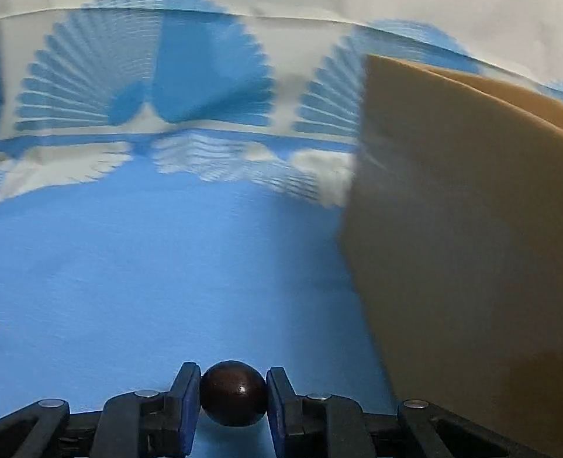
closest to cam between pixel (56,436) and pixel (343,183)?
Answer: That's pixel (56,436).
closest to cam between pixel (259,96) and pixel (233,221)?
Answer: That's pixel (233,221).
Any idea how far pixel (343,183) is from pixel (183,81)?
Answer: Close to 19.9 centimeters.
Pixel (281,76) — depth?
Answer: 44.6 centimeters, roughly.
Checking: how far is pixel (437,53) from my camera right now?
Answer: It's 47.7 centimeters away.
Give me the depth of pixel (183,81).
Answer: About 43.2 centimeters from the camera.
What's the length of the vector from pixel (259,96) to pixel (281,76)?
Answer: Close to 3.2 centimeters.
